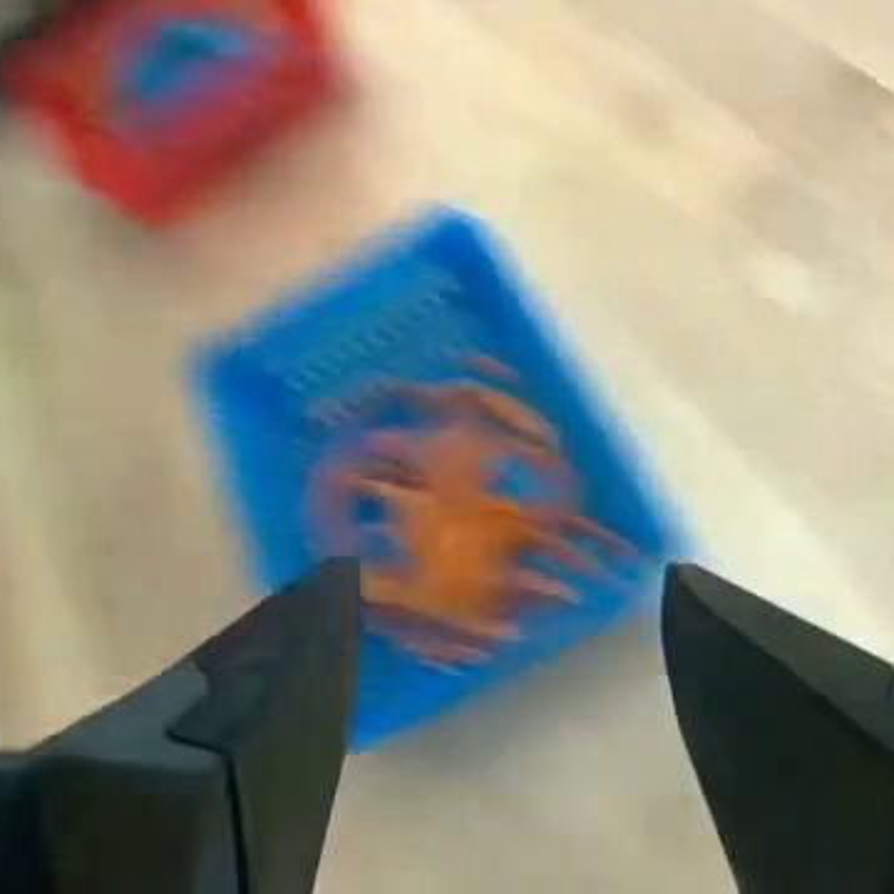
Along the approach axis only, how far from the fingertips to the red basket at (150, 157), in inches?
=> 12.2 inches
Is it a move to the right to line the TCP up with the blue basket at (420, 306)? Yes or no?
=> no
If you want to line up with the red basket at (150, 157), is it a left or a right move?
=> left
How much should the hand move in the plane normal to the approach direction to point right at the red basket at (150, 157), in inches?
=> 5.9 inches left, 2.1 inches up
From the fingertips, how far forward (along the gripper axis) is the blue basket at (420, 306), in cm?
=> 21.0 centimetres
